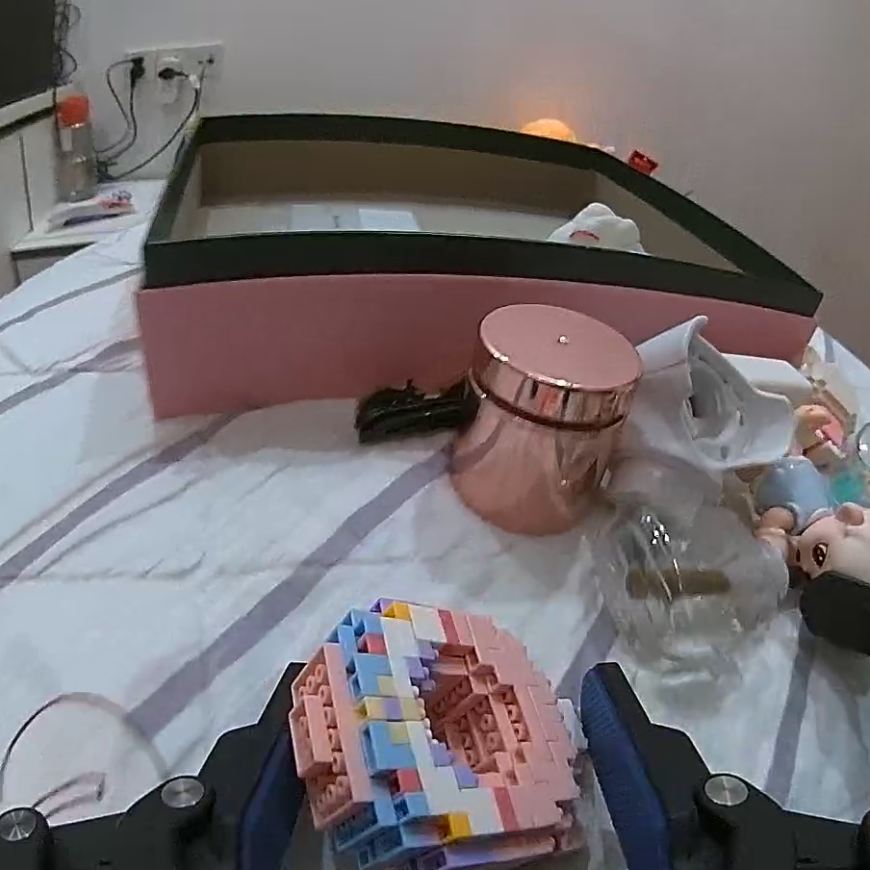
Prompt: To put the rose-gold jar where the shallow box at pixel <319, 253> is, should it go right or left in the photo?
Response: Left

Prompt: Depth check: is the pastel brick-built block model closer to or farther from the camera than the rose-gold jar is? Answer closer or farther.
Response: Closer

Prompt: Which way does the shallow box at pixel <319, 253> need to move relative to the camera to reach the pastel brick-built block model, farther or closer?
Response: Closer

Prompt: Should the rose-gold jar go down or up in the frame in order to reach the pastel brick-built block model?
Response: Down

